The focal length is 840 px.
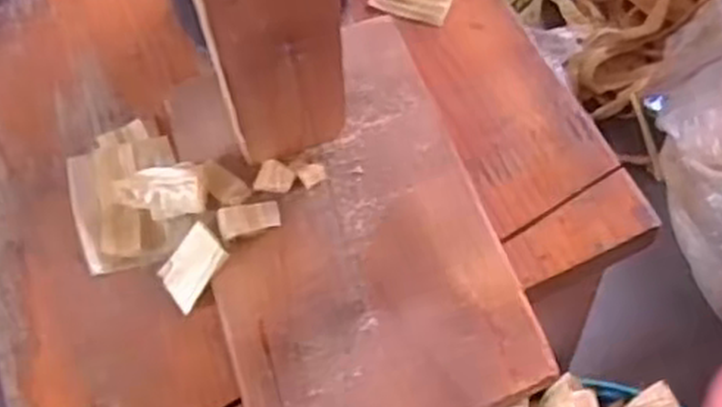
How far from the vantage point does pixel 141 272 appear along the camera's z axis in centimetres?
32.4

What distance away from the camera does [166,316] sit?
0.315 meters

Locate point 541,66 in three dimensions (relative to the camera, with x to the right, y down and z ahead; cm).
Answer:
(7.6, -5.7, 34.8)

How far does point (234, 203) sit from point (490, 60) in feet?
0.401

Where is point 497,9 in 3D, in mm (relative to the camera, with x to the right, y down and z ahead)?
(60, -85, 363)

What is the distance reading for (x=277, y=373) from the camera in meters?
0.288

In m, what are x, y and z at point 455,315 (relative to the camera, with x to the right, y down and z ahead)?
(0.033, 0.039, 0.291)

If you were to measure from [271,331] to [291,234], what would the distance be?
3.7 cm

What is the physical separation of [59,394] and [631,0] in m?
0.722

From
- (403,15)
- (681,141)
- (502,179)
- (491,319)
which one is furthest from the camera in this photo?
(681,141)

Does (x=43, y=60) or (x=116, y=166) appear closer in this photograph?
(x=116, y=166)

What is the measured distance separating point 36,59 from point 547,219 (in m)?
0.231

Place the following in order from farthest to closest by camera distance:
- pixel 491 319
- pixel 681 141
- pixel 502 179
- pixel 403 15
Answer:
pixel 681 141, pixel 403 15, pixel 502 179, pixel 491 319

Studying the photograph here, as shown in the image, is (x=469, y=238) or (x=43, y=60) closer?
(x=469, y=238)

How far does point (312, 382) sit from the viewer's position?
28.6cm

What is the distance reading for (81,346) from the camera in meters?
0.313

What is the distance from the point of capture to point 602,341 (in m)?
0.744

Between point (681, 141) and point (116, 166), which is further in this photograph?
point (681, 141)

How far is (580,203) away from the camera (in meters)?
0.315

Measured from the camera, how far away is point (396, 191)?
315 mm

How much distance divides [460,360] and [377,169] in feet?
0.263

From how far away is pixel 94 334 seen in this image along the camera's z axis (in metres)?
0.314
